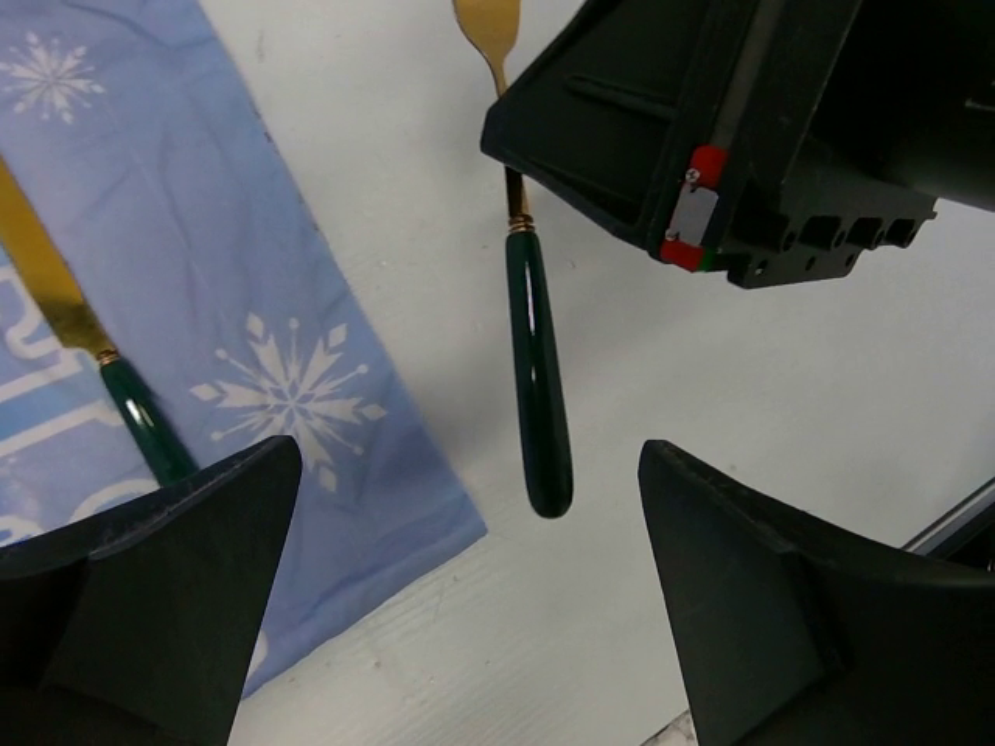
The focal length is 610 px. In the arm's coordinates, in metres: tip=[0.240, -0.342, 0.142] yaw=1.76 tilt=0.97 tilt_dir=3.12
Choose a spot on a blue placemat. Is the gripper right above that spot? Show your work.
Blue placemat: at (140, 151)
Spot straight below the gripper: (401, 436)
Error right in the image: about -0.104 m
Error up in the image: about 0.112 m
Image right, in the arm's axes = (cos(yaw), sin(yaw)) = (cos(1.76), sin(1.76)) = (-0.188, 0.982)
Image up, in the arm's axes = (-sin(yaw), cos(yaw)) = (-0.982, -0.188)
Move = error right * image right + error up * image up = -0.104 * (-0.188, 0.982) + 0.112 * (-0.982, -0.188) = (-0.090, -0.123) m
Goal = tip + move = (0.240, -0.342) + (-0.090, -0.123) = (0.150, -0.465) m
Distance to move = sqrt((-0.090)^2 + (-0.123)^2) = 0.152 m
Lined up (within 0.02 m)? 0.152 >= 0.02, so no
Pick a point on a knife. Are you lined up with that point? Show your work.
Knife: at (42, 271)
Spot straight below the gripper: (401, 436)
Error right in the image: about -0.135 m
Error up in the image: about 0.061 m
Image right, in the arm's axes = (cos(yaw), sin(yaw)) = (cos(1.76), sin(1.76)) = (-0.188, 0.982)
Image up, in the arm's axes = (-sin(yaw), cos(yaw)) = (-0.982, -0.188)
Move = error right * image right + error up * image up = -0.135 * (-0.188, 0.982) + 0.061 * (-0.982, -0.188) = (-0.035, -0.144) m
Goal = tip + move = (0.240, -0.342) + (-0.035, -0.144) = (0.205, -0.486) m
Distance to move = sqrt((-0.035)^2 + (-0.144)^2) = 0.148 m
Lined up (within 0.02 m)? 0.148 >= 0.02, so no
